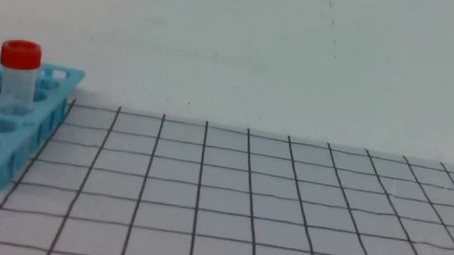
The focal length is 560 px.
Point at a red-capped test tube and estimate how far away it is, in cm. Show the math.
Position in the image: (21, 54)
Edge pixels: (20, 114), (21, 40)
Apparent span = sqrt((21 - 20)^2 + (114 - 40)^2) = 74 px
True span ≈ 6.6 cm
Depth = focal length * true span / apparent span = 560 * 6.6 / 74 = 49.9 cm
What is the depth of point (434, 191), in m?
0.631
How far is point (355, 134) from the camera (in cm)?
67.8
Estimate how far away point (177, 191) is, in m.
0.506
